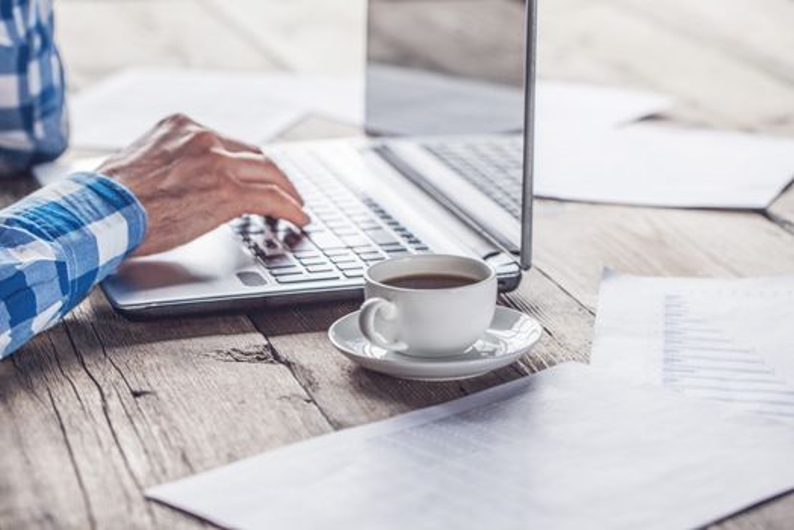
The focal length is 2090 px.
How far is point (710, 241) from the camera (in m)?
1.746
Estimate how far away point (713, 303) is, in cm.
157.2
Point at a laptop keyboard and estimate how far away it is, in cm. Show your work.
Location: (327, 233)
Opposite edges: (232, 227), (428, 249)
Span in pixels = √((428 - 232)² + (249 - 227)²) = 197 px
Actual span ≈ 15.6 cm
Distance from the camera = focal length · actual span / span in pixels = 2090 · 15.6 / 197 = 165.5 cm
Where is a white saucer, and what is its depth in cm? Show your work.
Location: (452, 367)
Opposite edges: (339, 350), (534, 344)
Span in pixels = √((534 - 339)² + (350 - 344)²) = 195 px
Actual span ≈ 13.4 cm
Distance from the camera = focal length · actual span / span in pixels = 2090 · 13.4 / 195 = 143.6 cm
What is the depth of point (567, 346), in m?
1.494
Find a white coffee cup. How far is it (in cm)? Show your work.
Location: (427, 306)
Opposite edges: (359, 314), (495, 297)
Span in pixels = √((495 - 359)² + (314 - 297)²) = 137 px
Actual span ≈ 9.2 cm
Distance from the camera = focal length · actual span / span in pixels = 2090 · 9.2 / 137 = 140.4 cm
